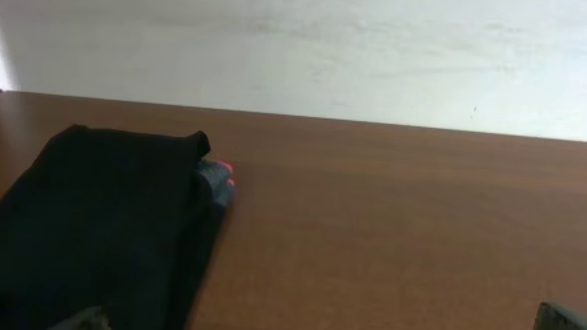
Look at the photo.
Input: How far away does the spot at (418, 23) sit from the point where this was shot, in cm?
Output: 54.9
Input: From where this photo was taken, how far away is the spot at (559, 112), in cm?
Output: 56.8
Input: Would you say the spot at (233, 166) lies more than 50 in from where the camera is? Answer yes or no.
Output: No
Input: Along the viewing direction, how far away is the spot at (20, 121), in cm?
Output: 60.0
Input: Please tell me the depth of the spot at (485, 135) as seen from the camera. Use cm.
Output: 59.3
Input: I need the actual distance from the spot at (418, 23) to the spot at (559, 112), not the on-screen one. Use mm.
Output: 234
